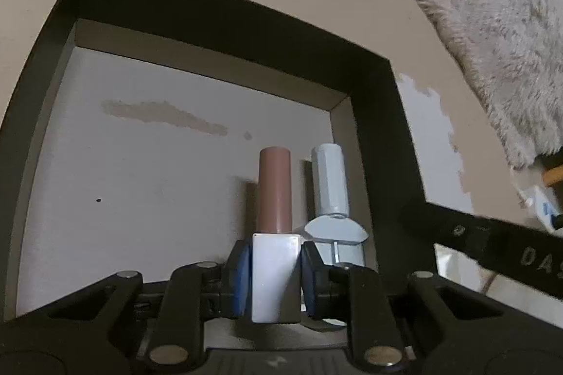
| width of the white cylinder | 2 cm |
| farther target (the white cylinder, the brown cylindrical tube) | the white cylinder |
